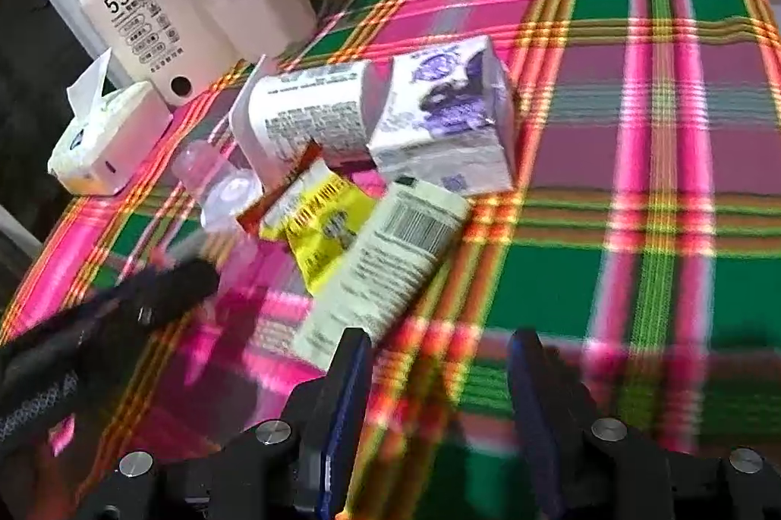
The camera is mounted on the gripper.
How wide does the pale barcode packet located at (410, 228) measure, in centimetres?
That'd be about 3.0 cm.
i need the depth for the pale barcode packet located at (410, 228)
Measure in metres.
0.173 m or so.
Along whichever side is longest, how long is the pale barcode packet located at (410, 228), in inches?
3.2 in or so.
